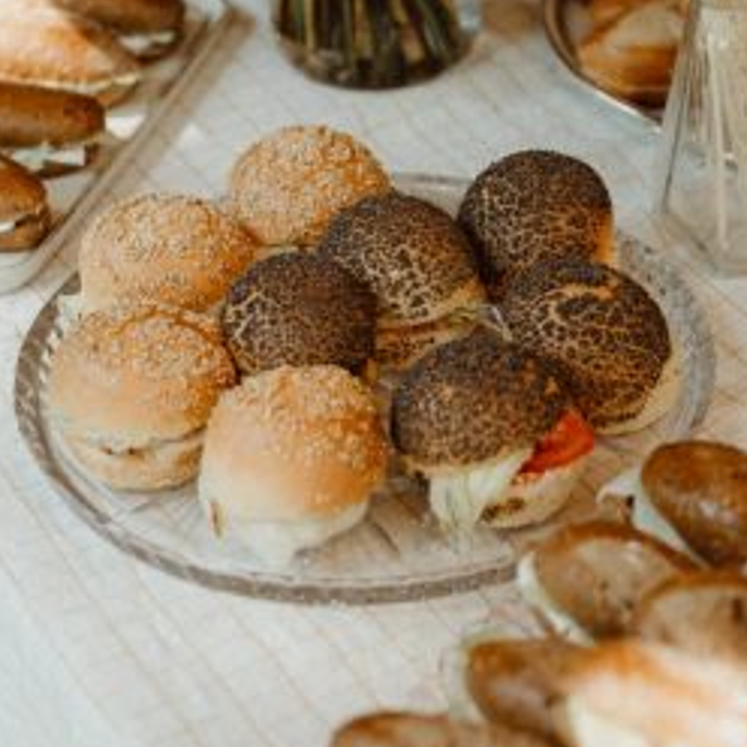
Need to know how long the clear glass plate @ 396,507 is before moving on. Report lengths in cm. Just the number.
25
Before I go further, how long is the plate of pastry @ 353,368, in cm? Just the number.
28
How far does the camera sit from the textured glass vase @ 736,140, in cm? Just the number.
158
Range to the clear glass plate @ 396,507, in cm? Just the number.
140
